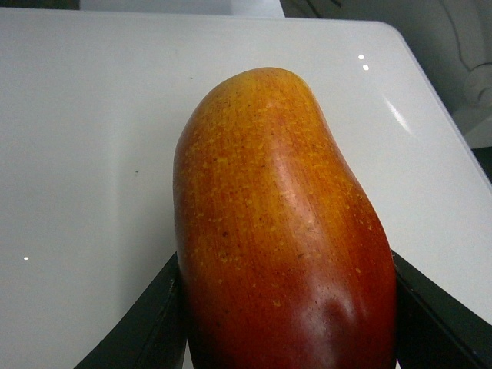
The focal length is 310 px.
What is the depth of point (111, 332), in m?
0.07
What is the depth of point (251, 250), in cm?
6.5
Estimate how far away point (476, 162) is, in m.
0.21
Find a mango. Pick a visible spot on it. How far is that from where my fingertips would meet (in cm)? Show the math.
Where the fingertips would meet: at (280, 261), depth ≈ 10.0 cm
Mango: at (280, 231), depth ≈ 6.5 cm
Ahead = object depth - fingertip depth = 6.5 - 10.0 = -3.5 cm
Right of the fingertips ≈ -0.3 cm
Down from the fingertips ≈ -1.4 cm
Straight-line distance = √(ahead² + right² + down²) = √((-3.5)² + (-0.3)² + (-1.4)²) = 3.8 cm
